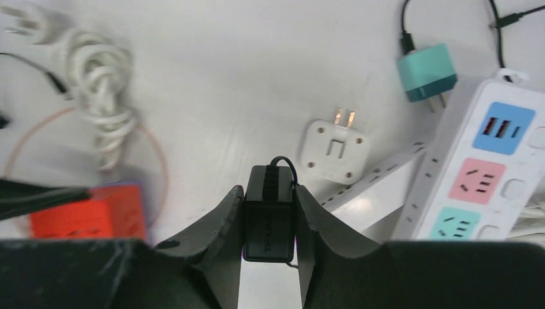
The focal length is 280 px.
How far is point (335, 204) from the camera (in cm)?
26.7
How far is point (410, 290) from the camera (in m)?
0.030
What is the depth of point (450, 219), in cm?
22.1
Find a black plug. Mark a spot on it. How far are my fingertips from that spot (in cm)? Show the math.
Where the fingertips would meet: pixel (268, 188), depth ≈ 14.9 cm
Black plug: pixel (269, 199), depth ≈ 12.7 cm
Ahead = object depth - fingertip depth = 12.7 - 14.9 = -2.2 cm
Right of the fingertips ≈ 0.1 cm
Down from the fingertips ≈ 0.3 cm
Straight-line distance = sqrt(ahead^2 + right^2 + down^2) = sqrt((-2.2)^2 + 0.1^2 + 0.3^2) = 2.2 cm
